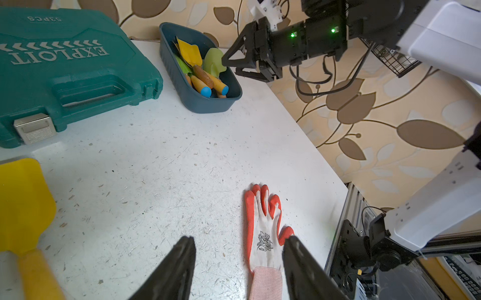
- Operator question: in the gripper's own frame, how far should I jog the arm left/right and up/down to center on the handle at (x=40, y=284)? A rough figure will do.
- It's 20 cm to the left and 10 cm down in the gripper's frame.
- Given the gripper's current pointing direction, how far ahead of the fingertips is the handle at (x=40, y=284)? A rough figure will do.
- 3 cm in the pointing direction.
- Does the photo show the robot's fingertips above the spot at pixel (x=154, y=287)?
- Yes.
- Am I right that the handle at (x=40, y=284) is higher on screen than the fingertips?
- No.
